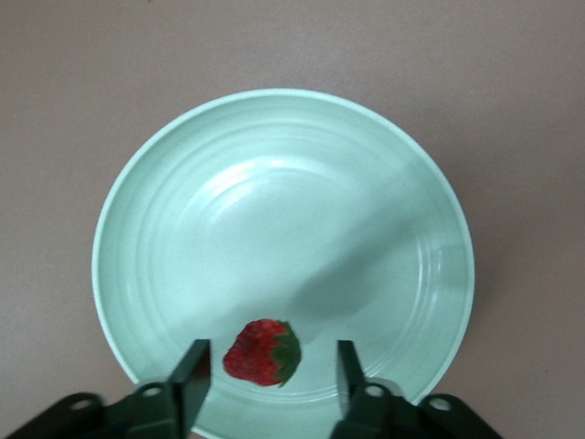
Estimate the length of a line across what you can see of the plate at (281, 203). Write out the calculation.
True span: about 19.4 cm
Edge pixels: (92, 266), (472, 261)
Span in pixels = sqrt((472 - 92)^2 + (266 - 261)^2) = 380 px
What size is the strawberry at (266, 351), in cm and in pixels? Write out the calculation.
True span: about 3.1 cm
Edge pixels: (235, 342), (299, 361)
Span in pixels = sqrt((299 - 235)^2 + (361 - 342)^2) = 67 px
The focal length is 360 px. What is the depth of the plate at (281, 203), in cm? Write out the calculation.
Depth = focal length * true span / span in pixels = 360 * 19.4 / 380 = 18.4 cm
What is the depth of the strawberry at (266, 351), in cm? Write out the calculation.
Depth = focal length * true span / span in pixels = 360 * 3.1 / 67 = 16.7 cm
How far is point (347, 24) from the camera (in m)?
0.18
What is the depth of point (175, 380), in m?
0.12
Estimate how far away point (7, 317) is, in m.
0.22
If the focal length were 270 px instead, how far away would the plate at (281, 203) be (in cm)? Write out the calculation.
Depth = focal length * true span / span in pixels = 270 * 19.4 / 380 = 13.8 cm
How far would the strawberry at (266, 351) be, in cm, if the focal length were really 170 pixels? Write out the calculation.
Depth = focal length * true span / span in pixels = 170 * 3.1 / 67 = 7.9 cm
